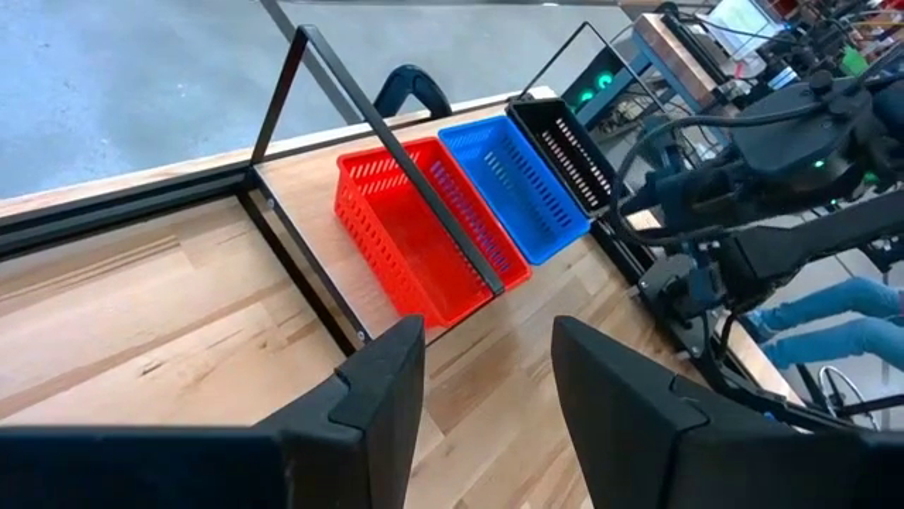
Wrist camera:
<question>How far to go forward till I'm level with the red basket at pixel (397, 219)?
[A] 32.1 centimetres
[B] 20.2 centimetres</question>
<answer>A</answer>
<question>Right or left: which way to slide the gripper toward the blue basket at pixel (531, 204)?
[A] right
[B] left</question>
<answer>A</answer>
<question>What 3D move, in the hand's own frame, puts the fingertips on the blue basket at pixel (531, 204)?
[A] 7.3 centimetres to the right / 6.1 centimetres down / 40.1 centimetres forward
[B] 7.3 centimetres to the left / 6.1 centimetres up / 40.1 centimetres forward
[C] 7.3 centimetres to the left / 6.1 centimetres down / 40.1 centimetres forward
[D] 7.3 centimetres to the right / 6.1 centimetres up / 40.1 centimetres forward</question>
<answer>A</answer>
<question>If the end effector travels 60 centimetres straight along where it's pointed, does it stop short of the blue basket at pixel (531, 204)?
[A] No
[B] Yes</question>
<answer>A</answer>
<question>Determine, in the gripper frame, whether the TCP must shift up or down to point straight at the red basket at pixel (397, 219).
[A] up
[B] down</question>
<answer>B</answer>
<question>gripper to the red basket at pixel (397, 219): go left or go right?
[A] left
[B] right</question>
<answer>A</answer>
